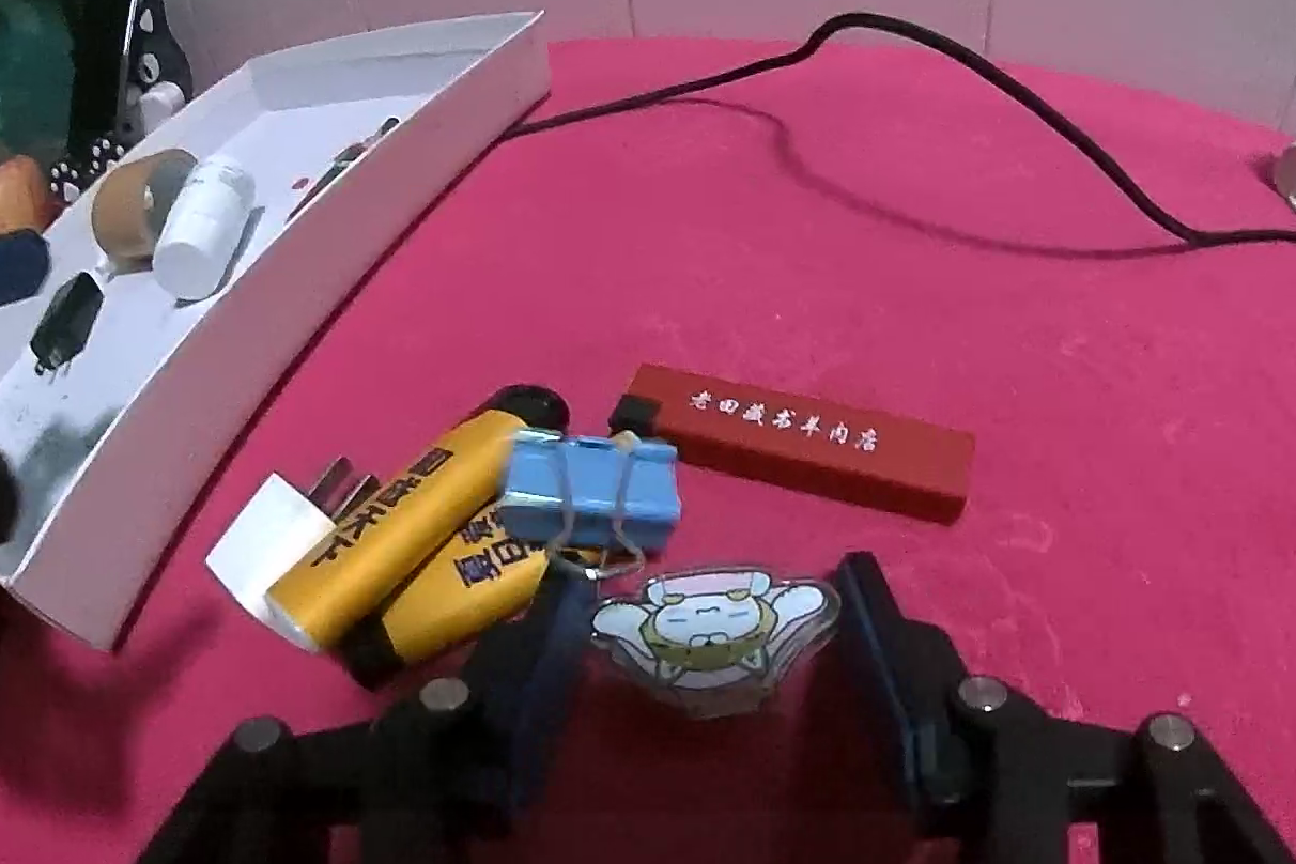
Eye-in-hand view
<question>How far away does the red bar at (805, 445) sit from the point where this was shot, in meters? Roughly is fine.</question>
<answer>0.14</answer>
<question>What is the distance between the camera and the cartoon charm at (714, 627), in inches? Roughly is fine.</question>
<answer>4</answer>
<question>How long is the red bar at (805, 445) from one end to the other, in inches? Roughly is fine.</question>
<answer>3</answer>
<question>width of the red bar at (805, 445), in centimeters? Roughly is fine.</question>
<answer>2</answer>
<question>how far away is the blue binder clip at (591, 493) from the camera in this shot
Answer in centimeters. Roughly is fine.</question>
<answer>12</answer>
